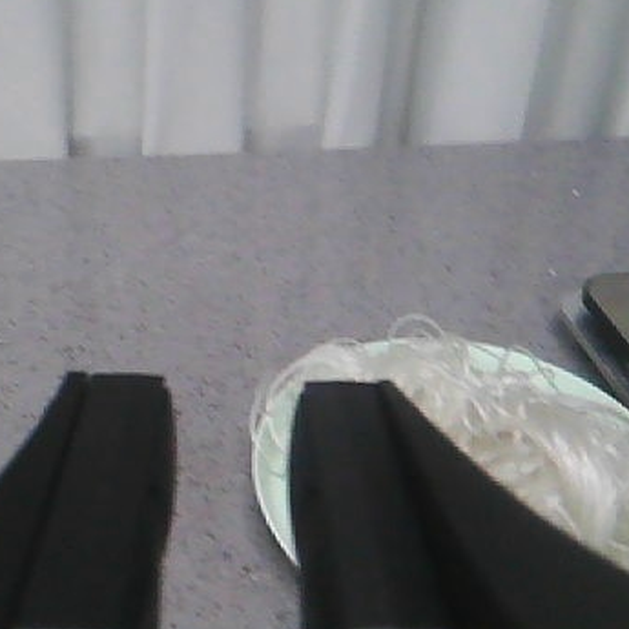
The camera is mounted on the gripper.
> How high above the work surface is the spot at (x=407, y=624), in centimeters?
23.6
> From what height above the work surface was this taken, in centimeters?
30.0
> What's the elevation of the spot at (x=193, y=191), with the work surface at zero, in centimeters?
0.0
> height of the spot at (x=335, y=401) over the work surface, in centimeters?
22.9
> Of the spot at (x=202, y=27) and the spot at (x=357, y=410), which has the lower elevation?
spot at (x=202, y=27)
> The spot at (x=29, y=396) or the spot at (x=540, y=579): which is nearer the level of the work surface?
spot at (x=29, y=396)
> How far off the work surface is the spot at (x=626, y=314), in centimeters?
3.7
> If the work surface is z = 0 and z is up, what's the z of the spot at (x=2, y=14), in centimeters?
11.7
